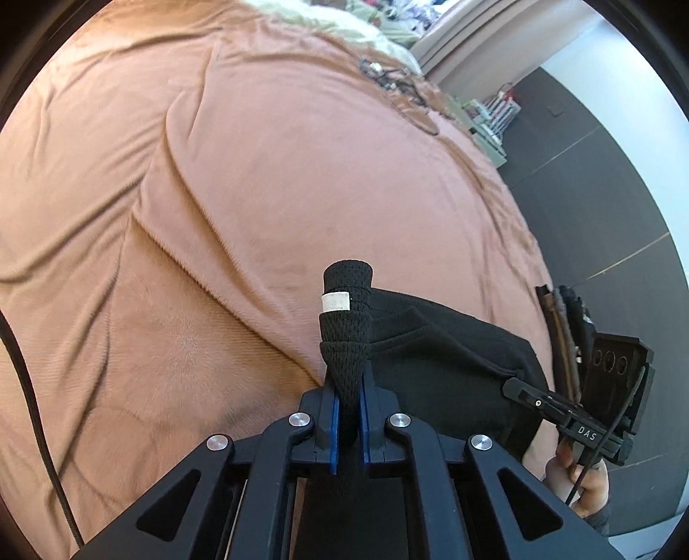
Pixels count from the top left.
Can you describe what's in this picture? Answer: A black two-jawed gripper holds a piece of dark clothing over a surface covered with a peach-coloured blanket, while another gripper held by a hand is at the right.
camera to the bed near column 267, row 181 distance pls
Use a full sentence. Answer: Looking through the camera, the bed near column 267, row 181 is about 7.5 inches away.
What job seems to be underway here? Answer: Someone seems to be handling or folding a dark garment with hand-held grippers.
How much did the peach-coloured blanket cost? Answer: The photo can't tell us that.
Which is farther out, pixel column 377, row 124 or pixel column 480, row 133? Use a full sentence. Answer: Seen from the camera, of pixel column 377, row 124 and pixel column 480, row 133 the further one is pixel column 480, row 133.
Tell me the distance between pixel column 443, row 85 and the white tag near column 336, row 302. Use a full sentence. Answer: The distance of pixel column 443, row 85 from the white tag near column 336, row 302 is about 64.1 inches.
